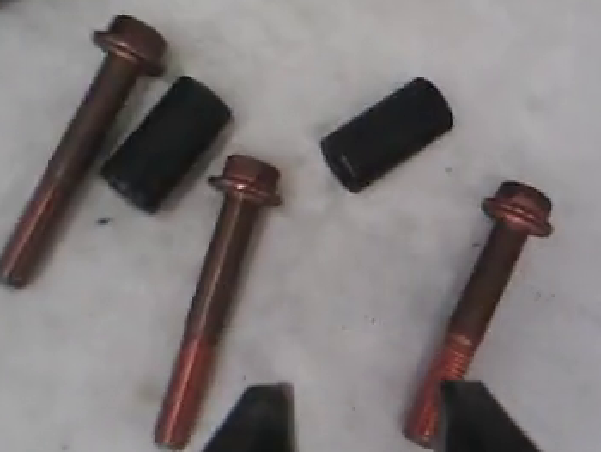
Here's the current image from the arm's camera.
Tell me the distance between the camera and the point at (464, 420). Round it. The depth is 0.10m.
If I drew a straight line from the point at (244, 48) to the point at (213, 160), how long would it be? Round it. Roughly 0.04m.
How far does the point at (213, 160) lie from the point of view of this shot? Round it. It's about 0.24m away.
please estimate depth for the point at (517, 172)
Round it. The depth is 0.25m.
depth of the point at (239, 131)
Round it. I'd say 0.24m.
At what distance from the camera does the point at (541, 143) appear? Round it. 0.25m.
